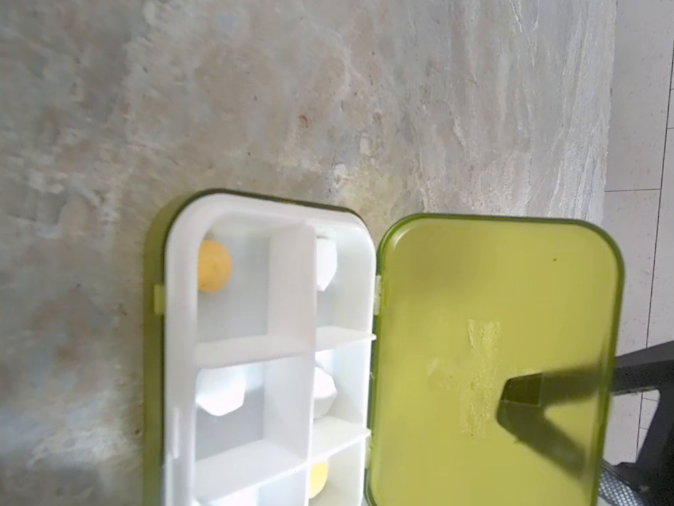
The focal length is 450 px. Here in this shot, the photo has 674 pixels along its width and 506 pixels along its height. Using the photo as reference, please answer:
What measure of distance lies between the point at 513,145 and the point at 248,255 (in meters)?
0.19

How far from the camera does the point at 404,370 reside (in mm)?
170

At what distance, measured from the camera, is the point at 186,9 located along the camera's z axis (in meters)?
0.10

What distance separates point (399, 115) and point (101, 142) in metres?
0.10

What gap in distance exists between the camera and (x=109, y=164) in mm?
87

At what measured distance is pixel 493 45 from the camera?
0.22 metres

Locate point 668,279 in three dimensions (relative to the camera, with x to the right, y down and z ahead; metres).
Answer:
(0.379, 0.030, 0.503)

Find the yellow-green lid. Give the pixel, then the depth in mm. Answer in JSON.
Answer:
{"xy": [471, 380], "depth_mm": 162}

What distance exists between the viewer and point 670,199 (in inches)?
19.35

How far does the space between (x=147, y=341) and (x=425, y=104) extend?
131 millimetres

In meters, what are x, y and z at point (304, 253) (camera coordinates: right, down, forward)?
(-0.008, 0.001, 0.118)

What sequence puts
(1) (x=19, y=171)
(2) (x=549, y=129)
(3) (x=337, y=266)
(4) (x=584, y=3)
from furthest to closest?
(4) (x=584, y=3), (2) (x=549, y=129), (3) (x=337, y=266), (1) (x=19, y=171)

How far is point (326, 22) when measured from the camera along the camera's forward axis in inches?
5.24

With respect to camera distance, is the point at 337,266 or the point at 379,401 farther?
the point at 379,401

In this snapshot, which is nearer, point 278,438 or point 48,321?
point 48,321

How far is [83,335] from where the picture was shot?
84 mm

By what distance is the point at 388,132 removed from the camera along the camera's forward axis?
6.24 inches

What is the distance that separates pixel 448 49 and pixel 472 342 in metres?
0.11
